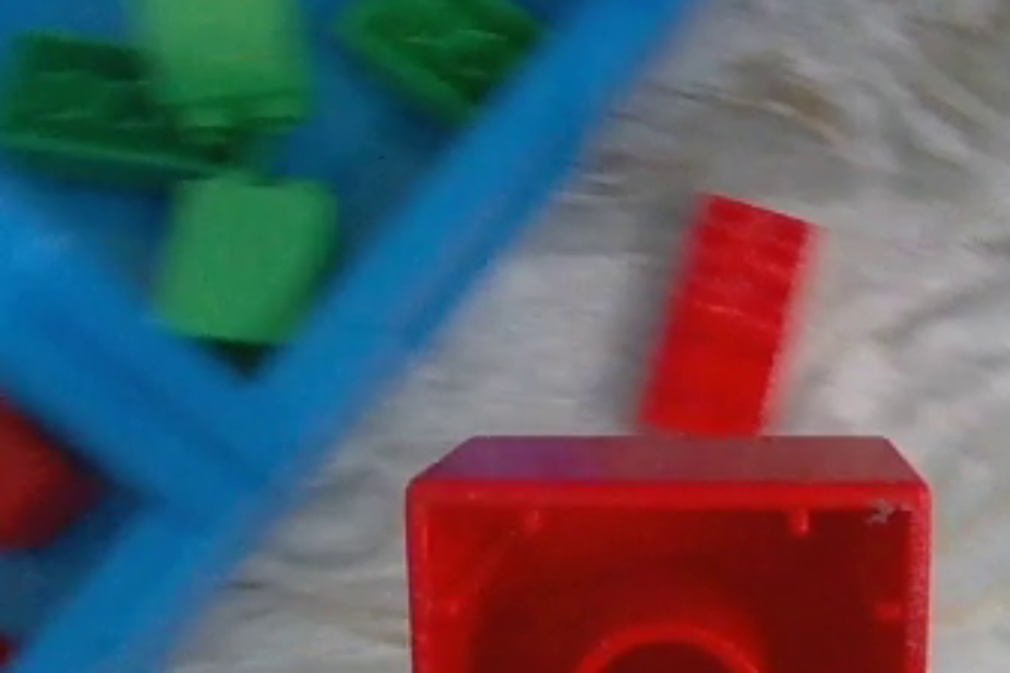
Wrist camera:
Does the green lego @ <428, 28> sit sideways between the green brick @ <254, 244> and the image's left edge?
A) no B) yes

A

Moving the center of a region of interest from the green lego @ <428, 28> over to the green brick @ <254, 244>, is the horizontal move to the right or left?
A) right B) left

B

